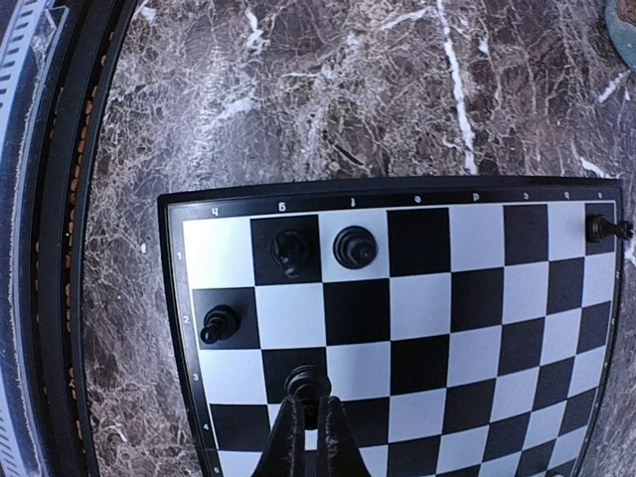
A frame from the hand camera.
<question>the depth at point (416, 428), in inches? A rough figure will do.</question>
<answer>6 in.</answer>
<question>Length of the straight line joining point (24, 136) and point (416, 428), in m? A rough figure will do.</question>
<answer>0.30 m.</answer>
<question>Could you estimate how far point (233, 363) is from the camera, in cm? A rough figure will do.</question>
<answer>16 cm.</answer>
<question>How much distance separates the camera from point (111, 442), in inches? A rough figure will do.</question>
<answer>7 in.</answer>
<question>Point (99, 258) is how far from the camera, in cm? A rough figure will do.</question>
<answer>17 cm.</answer>
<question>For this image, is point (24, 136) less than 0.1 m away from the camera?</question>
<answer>No.</answer>
